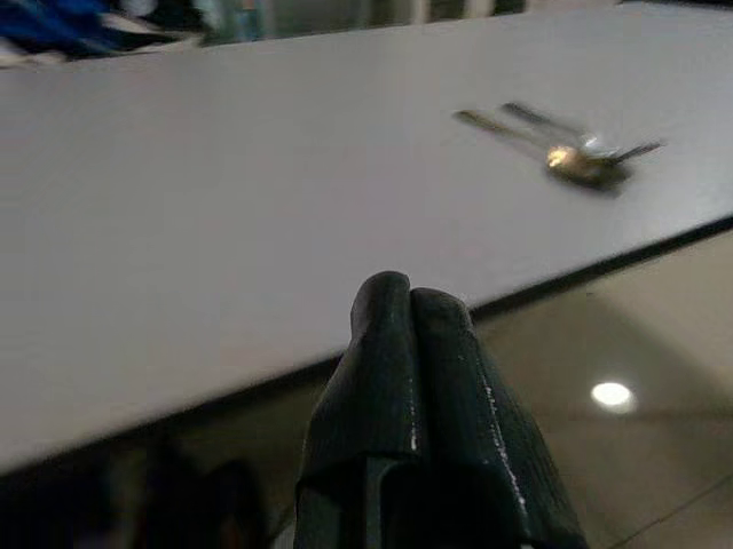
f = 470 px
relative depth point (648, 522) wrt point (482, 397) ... 720 millimetres
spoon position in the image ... (569, 160)
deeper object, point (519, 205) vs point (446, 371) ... Point (519, 205)
